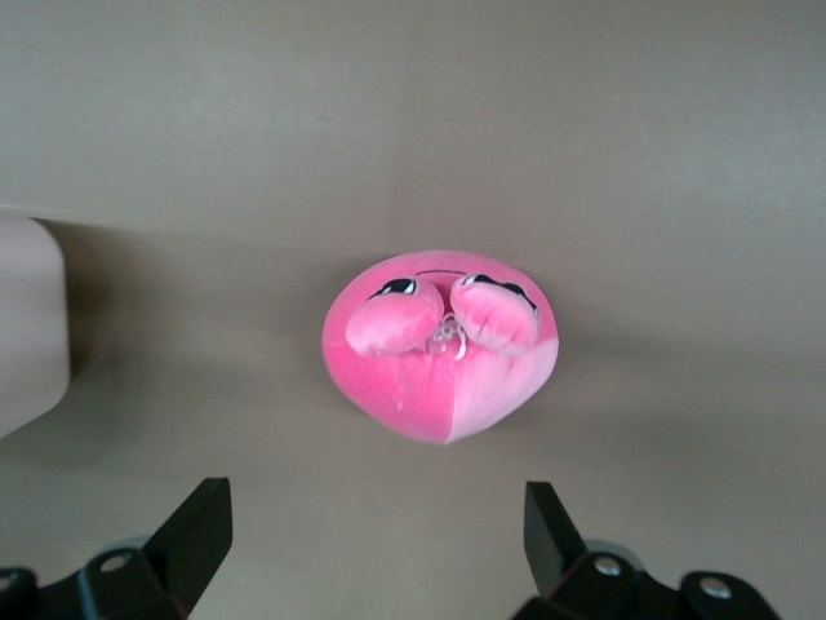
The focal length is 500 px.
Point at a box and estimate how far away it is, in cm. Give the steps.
Position in the image: (26, 324)
Endpoints: (35, 221), (35, 417)
Span in the image = 417 − 221 = 196 px
Actual span ≈ 17.7 cm
Depth = focal length × actual span / span in the image = 500 × 17.7 / 196 = 45.2 cm
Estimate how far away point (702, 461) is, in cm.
46.7
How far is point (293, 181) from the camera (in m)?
0.44
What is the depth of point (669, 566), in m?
0.49
